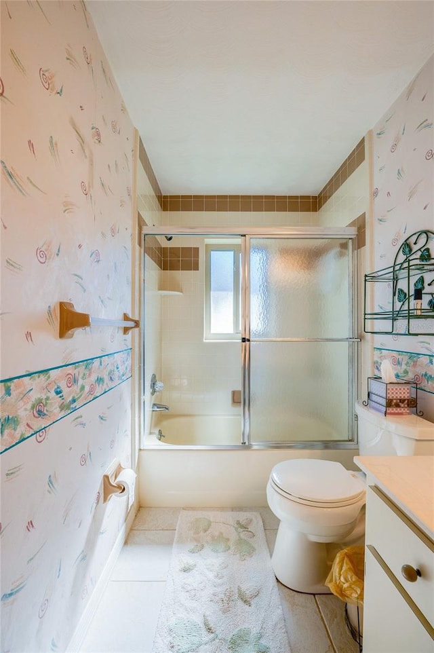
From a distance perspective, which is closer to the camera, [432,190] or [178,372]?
[432,190]

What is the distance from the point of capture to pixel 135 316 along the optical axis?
181cm

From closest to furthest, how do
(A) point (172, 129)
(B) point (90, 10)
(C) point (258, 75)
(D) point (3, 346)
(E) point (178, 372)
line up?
(D) point (3, 346) → (B) point (90, 10) → (C) point (258, 75) → (A) point (172, 129) → (E) point (178, 372)

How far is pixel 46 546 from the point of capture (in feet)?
2.70

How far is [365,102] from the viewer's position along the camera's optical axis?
5.04ft

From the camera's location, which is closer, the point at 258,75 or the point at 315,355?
the point at 258,75

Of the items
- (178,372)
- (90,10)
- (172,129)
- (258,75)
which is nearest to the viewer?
(90,10)

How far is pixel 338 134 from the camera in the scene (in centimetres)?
180

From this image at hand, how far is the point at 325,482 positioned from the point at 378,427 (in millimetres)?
357

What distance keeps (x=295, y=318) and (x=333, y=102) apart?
1.22 m

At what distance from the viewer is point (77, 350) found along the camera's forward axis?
1005 mm

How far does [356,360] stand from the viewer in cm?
196

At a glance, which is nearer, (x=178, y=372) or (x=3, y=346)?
(x=3, y=346)

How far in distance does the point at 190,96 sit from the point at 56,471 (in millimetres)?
1752

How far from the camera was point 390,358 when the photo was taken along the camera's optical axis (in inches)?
61.7

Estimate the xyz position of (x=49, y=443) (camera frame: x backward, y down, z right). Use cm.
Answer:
(-83, 33, -48)

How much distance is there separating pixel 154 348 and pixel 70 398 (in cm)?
138

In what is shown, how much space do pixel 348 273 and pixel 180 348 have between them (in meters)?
1.50

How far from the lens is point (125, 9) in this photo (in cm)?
108

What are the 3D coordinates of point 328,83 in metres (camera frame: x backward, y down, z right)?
(-1.42, -1.17, 0.54)

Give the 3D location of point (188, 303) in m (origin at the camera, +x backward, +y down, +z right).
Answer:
(-2.67, -0.21, -0.26)

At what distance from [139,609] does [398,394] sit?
143 centimetres

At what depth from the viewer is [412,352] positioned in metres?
1.37
